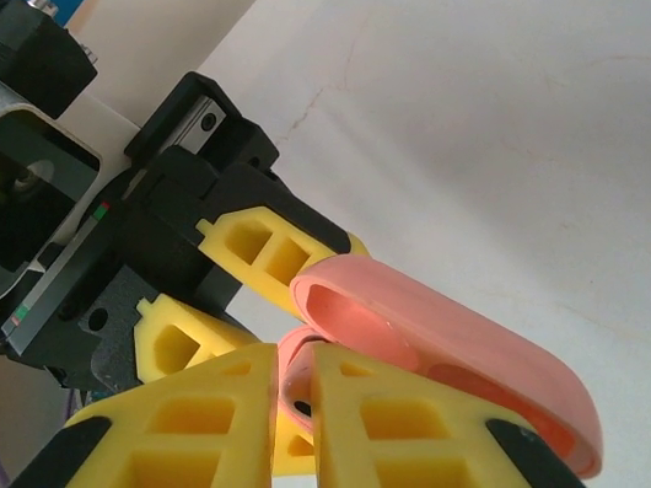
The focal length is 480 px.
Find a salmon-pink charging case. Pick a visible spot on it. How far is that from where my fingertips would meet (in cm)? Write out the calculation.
Where the fingertips would meet: at (295, 366), depth ≈ 9.4 cm
Salmon-pink charging case: at (464, 341), depth ≈ 8.3 cm
Forward = object depth - fingertip depth = 8.3 - 9.4 = -1.1 cm
Right of the fingertips ≈ 2.9 cm
Down from the fingertips ≈ -0.8 cm
Total distance = √(forward² + right² + down²) = √((-1.1)² + 2.9² + (-0.8)²) = 3.2 cm
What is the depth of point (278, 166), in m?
0.436
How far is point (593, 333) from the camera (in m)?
0.244
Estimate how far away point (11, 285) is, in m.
0.105
